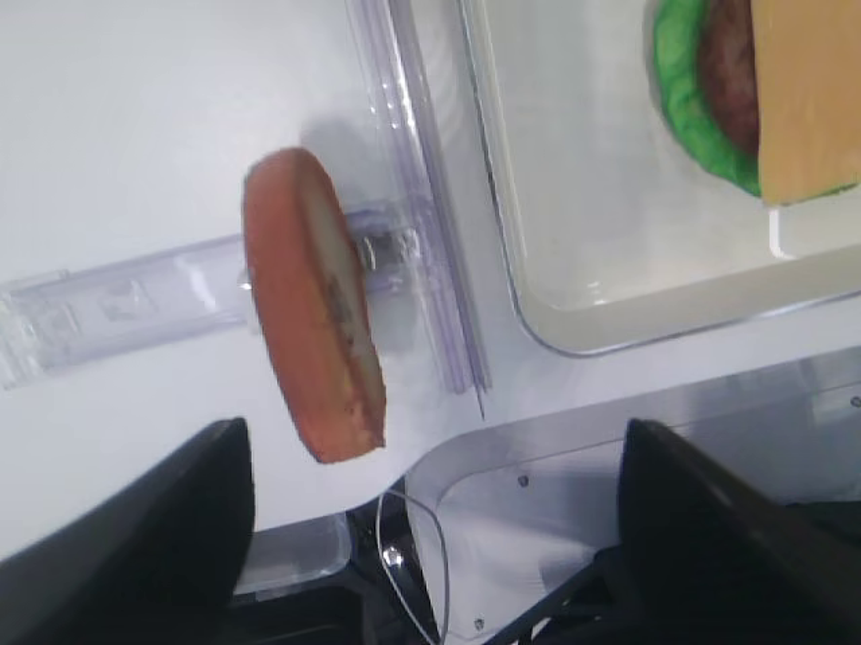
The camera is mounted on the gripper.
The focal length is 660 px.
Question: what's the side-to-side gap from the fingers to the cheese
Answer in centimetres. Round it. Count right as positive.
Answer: 11

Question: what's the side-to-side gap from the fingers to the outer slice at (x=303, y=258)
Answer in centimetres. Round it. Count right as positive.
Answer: -3

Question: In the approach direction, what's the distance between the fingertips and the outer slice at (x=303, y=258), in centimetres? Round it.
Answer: 5

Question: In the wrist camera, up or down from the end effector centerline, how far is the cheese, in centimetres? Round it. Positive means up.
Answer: 7

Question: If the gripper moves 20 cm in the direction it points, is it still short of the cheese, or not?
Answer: No.

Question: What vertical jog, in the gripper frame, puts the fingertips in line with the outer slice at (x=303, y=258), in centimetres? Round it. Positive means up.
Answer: 2

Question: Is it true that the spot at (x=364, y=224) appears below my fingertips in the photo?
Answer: No.

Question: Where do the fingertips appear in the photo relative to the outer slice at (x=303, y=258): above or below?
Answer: Below.

